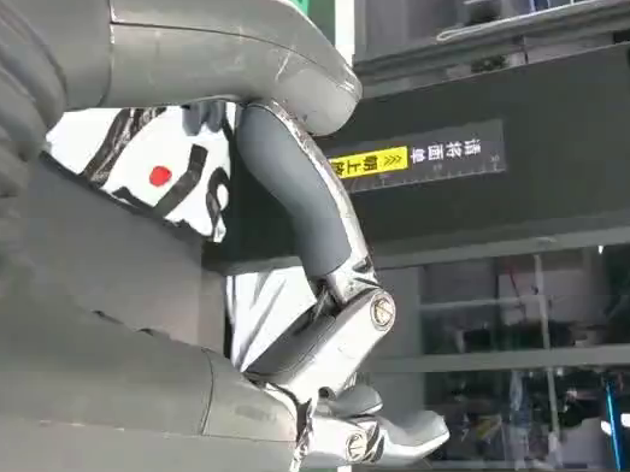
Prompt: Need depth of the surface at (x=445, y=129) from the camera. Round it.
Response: 43 centimeters

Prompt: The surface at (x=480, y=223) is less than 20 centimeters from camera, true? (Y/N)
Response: N

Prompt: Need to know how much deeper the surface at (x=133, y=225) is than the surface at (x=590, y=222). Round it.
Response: 6 centimeters

